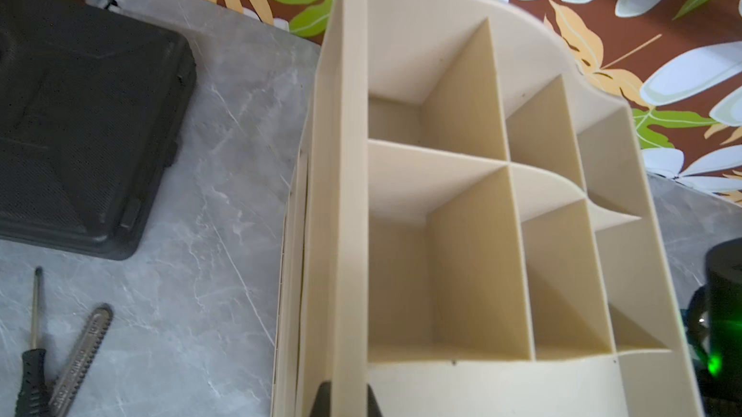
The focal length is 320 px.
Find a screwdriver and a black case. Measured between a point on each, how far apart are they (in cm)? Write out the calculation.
Screwdriver: pixel (33, 411), depth: about 25.9 cm
Black case: pixel (39, 151), depth: about 27.9 cm
Gap across the image: about 20.0 cm
Depth gap = 27.9 - 25.9 = 2.0 cm
Distance = sqrt(gap across the image^2 + depth gap^2) = sqrt(20.0^2 + 2.0^2) = 20.1 cm
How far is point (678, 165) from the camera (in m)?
0.566
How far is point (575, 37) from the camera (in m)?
0.412
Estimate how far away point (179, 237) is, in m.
0.346
